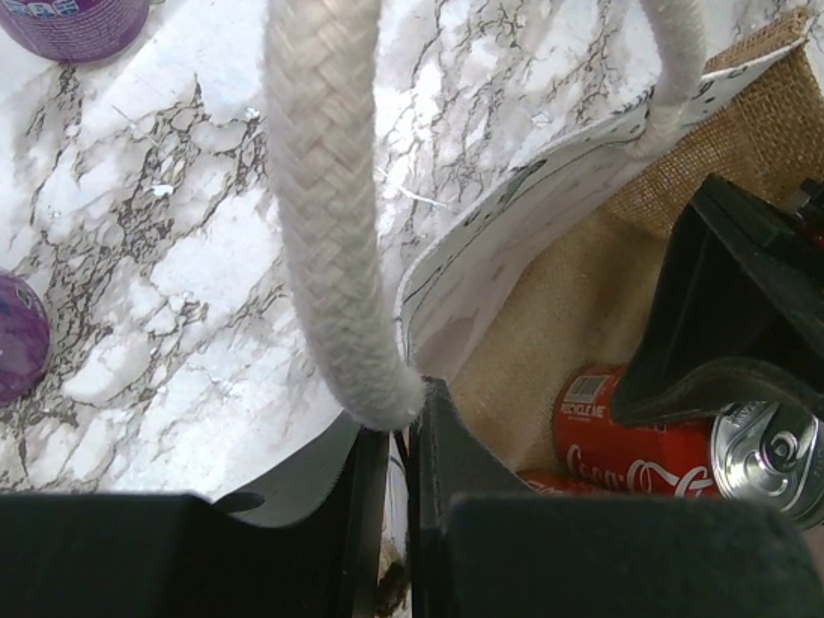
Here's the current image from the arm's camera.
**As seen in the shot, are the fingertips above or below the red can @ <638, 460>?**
Above.

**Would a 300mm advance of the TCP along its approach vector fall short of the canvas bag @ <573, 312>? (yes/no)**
No.

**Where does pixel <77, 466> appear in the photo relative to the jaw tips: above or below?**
Below.

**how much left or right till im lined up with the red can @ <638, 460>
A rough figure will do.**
8cm to the right.

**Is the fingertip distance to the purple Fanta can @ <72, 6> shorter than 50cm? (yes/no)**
Yes.

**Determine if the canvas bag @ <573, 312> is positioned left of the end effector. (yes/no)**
No.

